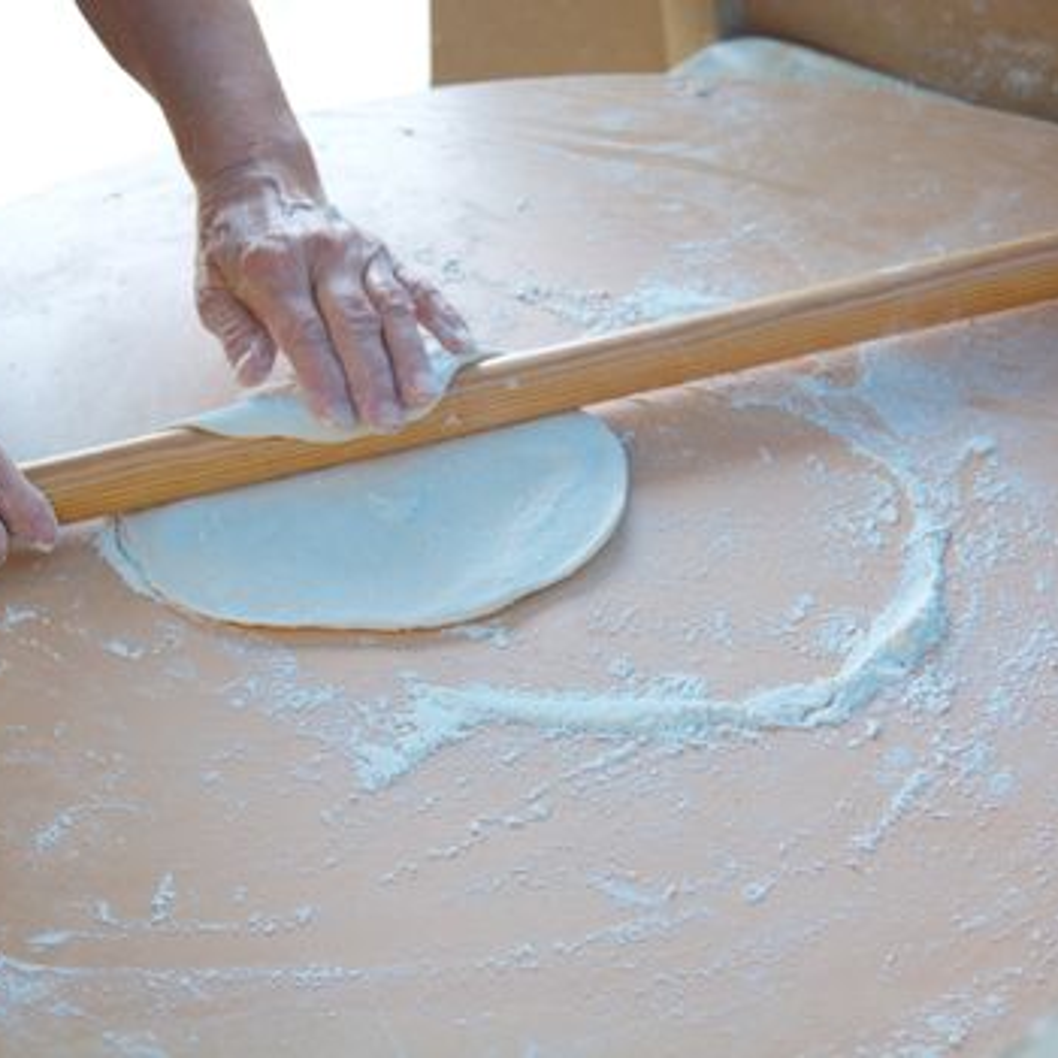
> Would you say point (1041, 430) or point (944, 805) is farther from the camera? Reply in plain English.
I think point (1041, 430).
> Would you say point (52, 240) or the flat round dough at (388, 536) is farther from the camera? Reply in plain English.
I think point (52, 240).
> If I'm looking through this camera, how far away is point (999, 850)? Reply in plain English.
Approximately 99.4 centimeters.
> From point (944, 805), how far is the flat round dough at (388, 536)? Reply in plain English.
Just about 28.2 centimeters.
